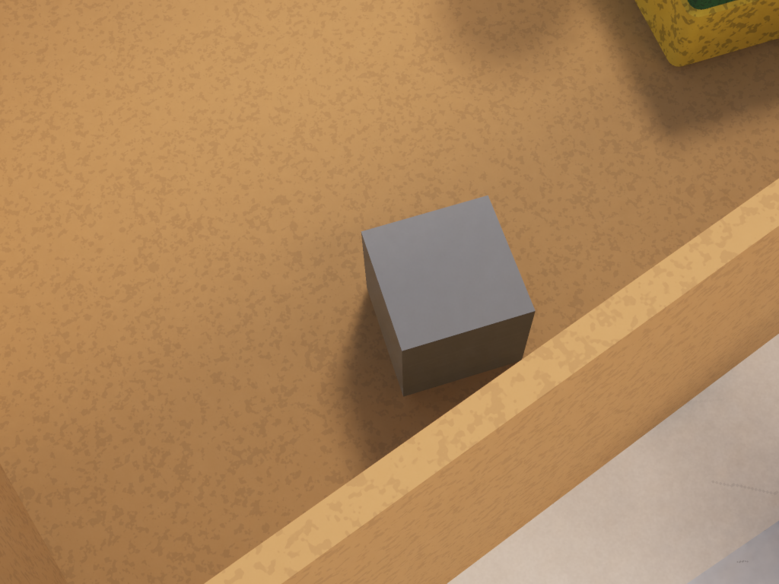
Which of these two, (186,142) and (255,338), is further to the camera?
(186,142)

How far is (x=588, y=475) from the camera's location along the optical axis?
0.250 m

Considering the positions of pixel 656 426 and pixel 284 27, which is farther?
pixel 284 27

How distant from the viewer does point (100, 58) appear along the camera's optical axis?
30.7cm

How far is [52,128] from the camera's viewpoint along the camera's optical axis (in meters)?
0.296

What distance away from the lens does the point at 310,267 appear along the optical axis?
0.275m

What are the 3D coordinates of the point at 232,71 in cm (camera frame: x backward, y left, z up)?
(-30.4, 4.7, 6.7)

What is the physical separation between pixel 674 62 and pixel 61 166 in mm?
182

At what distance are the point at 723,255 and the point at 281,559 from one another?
0.246ft

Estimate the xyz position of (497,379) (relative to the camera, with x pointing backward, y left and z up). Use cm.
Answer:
(-13.7, -1.5, -1.2)

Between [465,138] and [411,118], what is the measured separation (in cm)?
1.7

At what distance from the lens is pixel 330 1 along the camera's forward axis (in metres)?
0.314

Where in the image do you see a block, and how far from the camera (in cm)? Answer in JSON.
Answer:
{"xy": [446, 294], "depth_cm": 23.5}

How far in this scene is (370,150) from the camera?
11.45 inches

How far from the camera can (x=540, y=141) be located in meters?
0.291

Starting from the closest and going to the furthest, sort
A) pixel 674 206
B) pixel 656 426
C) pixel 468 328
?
pixel 468 328, pixel 656 426, pixel 674 206

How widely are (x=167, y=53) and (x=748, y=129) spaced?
174 millimetres

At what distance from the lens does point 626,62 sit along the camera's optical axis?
0.989 feet
